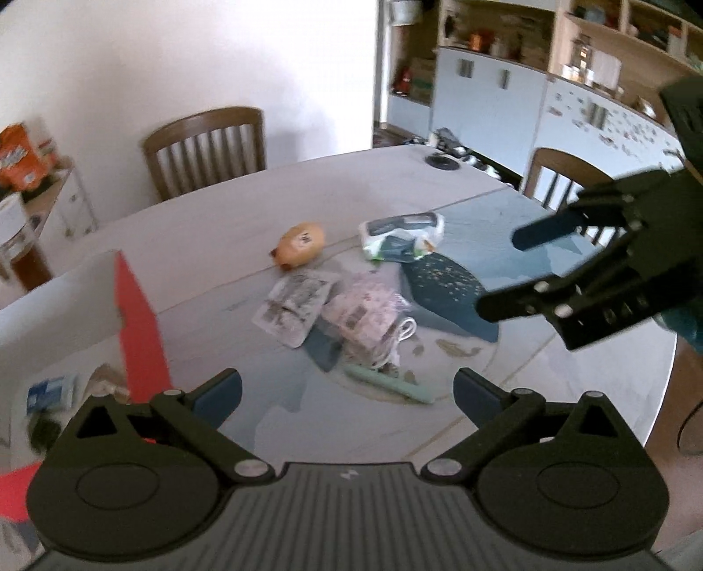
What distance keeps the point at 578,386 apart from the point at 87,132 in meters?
1.41

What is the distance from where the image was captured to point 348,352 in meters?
0.34

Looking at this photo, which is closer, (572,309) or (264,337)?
(572,309)

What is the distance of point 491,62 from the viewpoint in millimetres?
1732

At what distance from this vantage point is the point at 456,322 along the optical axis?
36.6 cm

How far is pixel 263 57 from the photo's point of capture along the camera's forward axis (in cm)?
96.1

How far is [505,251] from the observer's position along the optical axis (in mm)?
466

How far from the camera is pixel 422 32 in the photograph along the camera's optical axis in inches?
87.45

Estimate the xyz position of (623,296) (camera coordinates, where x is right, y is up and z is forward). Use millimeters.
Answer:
(104, -2, 92)

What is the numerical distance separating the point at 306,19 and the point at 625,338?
1364 millimetres

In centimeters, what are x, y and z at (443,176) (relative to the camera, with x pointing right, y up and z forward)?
(20.0, 24.2, 64.0)

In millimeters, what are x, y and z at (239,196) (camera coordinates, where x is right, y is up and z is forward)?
(-198, 174, 562)

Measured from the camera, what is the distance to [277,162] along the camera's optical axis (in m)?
1.30

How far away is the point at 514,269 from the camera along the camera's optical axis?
0.44 m

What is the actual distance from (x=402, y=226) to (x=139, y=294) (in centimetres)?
31.7

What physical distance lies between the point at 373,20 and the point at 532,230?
138.7 centimetres

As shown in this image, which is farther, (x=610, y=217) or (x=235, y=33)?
(x=235, y=33)

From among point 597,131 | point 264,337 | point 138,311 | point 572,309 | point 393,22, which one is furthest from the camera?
point 393,22

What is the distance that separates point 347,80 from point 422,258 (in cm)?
114.5

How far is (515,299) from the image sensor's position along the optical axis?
0.15 meters

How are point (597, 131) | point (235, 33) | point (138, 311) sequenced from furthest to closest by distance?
point (597, 131)
point (235, 33)
point (138, 311)

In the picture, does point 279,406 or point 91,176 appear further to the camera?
point 91,176

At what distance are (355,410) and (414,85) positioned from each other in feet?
9.76
